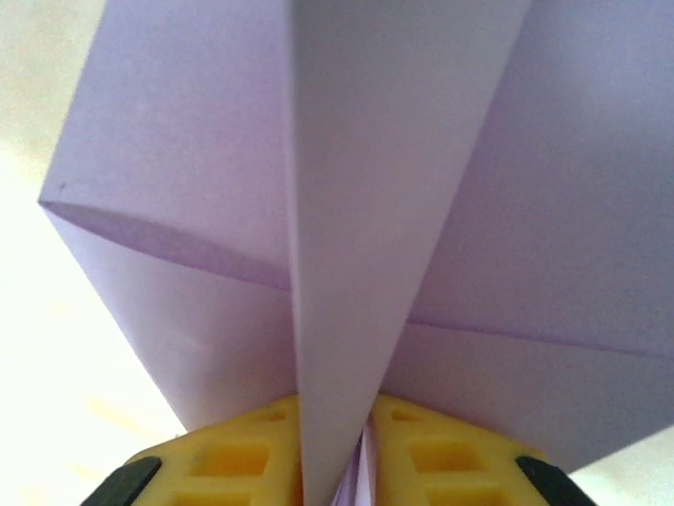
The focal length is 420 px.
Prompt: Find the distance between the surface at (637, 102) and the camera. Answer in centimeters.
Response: 6.4cm

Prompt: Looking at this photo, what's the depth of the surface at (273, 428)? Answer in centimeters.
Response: 7.4cm

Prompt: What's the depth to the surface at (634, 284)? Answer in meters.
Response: 0.073m

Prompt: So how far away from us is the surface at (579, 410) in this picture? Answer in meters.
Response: 0.084m

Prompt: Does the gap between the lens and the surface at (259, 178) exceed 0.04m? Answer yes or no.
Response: yes

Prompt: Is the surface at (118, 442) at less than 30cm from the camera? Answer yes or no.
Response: yes

